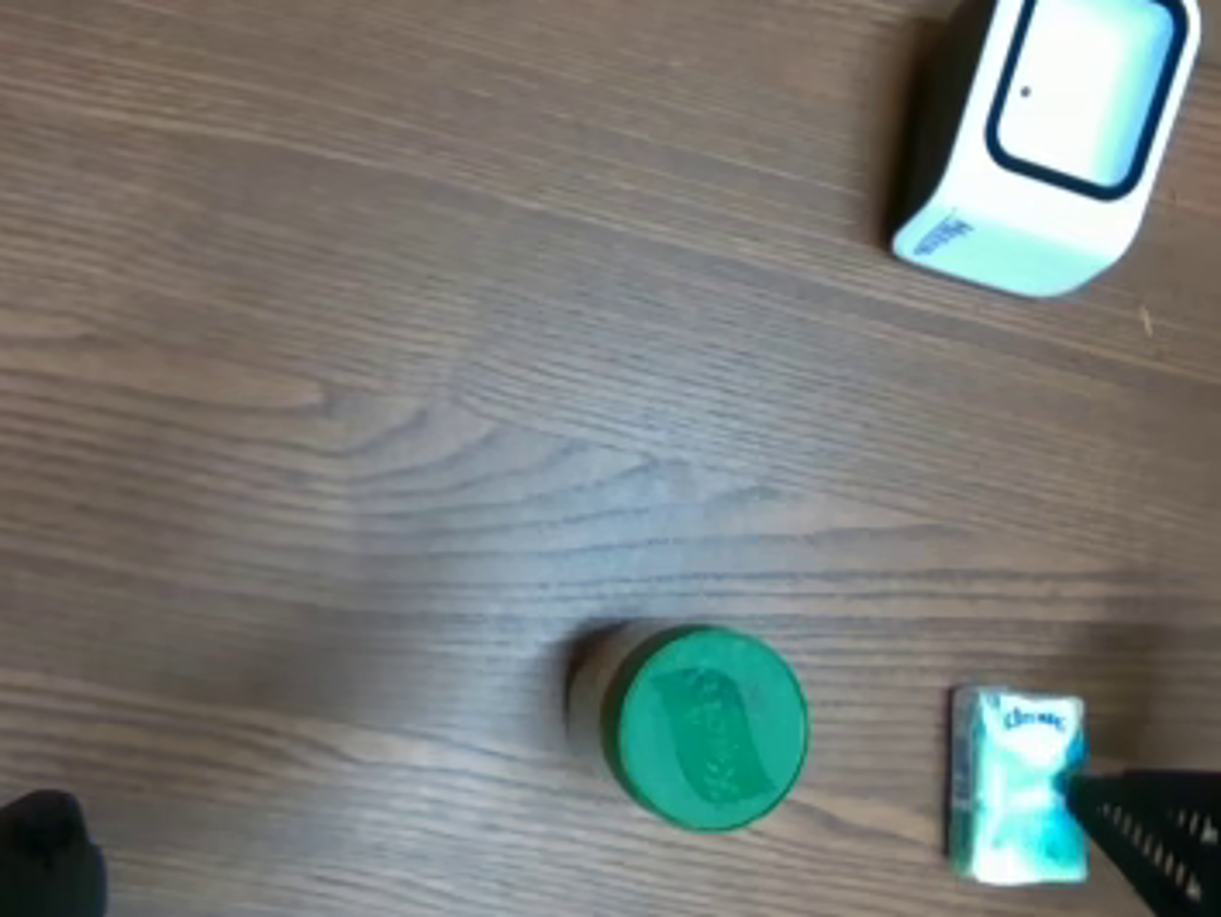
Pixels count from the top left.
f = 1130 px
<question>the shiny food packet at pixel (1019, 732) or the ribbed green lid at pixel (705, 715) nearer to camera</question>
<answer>ribbed green lid</answer>
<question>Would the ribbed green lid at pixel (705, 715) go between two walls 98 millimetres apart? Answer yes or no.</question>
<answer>yes</answer>
